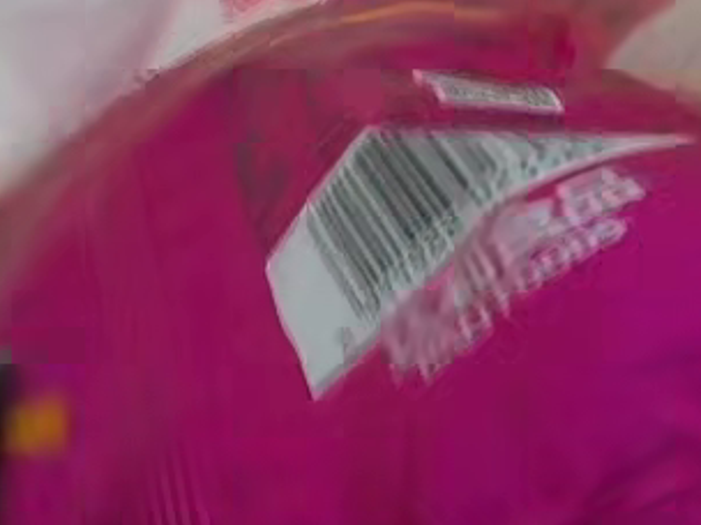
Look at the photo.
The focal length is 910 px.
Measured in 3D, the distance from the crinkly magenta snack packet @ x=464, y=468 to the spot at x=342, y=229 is 1.4 in.
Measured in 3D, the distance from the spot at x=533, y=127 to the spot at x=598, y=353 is 1.4 in.
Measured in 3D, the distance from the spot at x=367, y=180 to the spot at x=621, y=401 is 1.7 in.
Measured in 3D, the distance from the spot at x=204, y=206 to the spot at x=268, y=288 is 0.7 in.
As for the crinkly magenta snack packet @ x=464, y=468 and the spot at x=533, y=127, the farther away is the spot at x=533, y=127.
